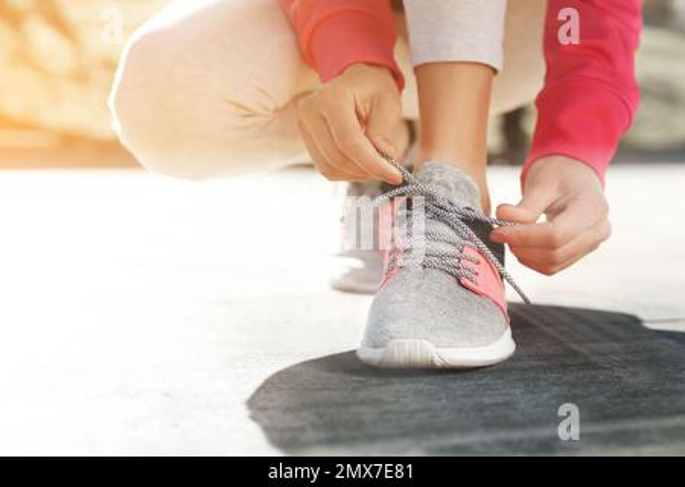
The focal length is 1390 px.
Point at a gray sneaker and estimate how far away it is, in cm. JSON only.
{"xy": [442, 283], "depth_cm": 86.7}
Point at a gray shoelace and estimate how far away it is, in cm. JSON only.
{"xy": [452, 239], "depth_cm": 88.4}
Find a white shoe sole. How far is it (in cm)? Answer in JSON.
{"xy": [437, 355], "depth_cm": 84.0}
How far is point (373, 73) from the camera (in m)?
0.911
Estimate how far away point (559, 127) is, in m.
0.945
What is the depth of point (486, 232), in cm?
90.8
